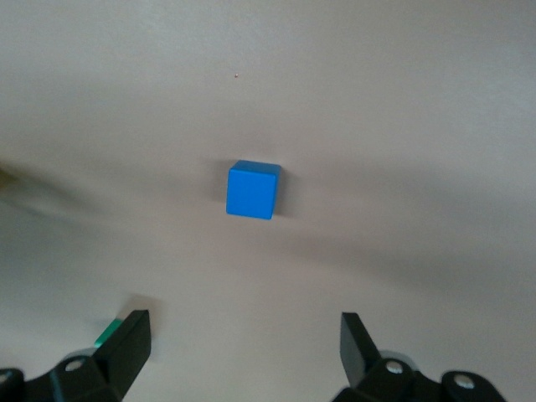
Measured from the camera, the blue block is 33.0 centimeters away.
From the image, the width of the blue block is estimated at 5.0 centimeters.
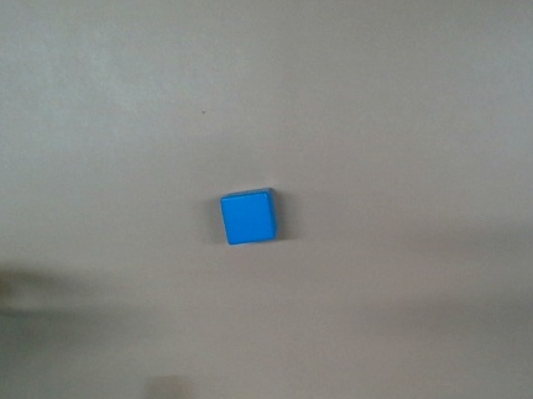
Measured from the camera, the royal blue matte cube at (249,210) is 49.0 centimeters away.
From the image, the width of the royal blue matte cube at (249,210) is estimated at 5.2 centimeters.
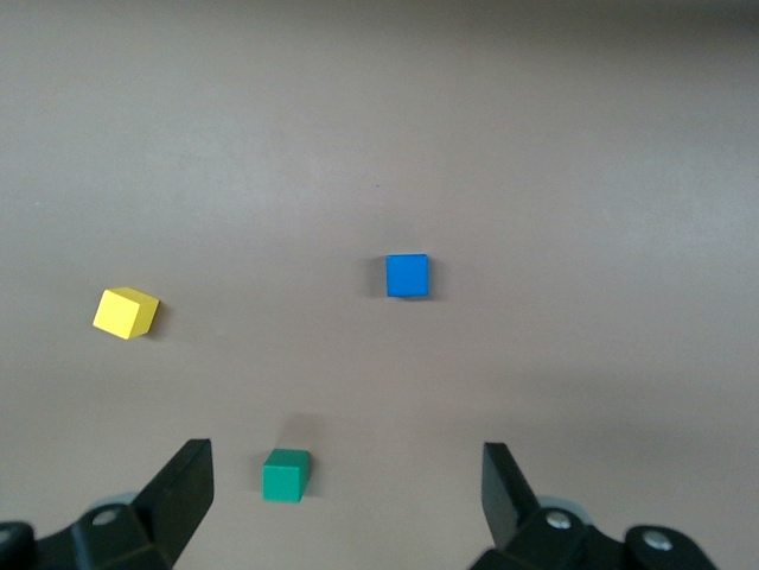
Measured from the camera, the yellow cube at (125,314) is 57.3 centimeters away.
